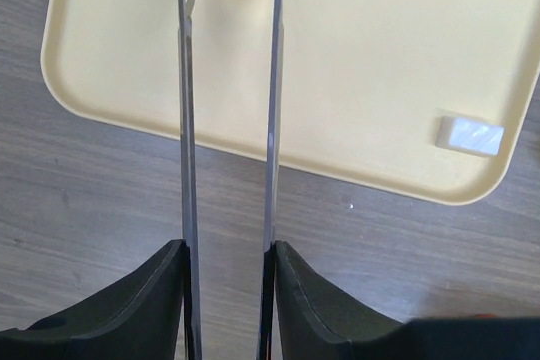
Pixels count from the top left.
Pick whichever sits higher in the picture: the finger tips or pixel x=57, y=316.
the finger tips

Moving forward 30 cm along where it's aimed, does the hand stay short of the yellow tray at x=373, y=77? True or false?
false

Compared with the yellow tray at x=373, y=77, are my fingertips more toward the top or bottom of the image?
bottom

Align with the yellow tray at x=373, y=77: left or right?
right

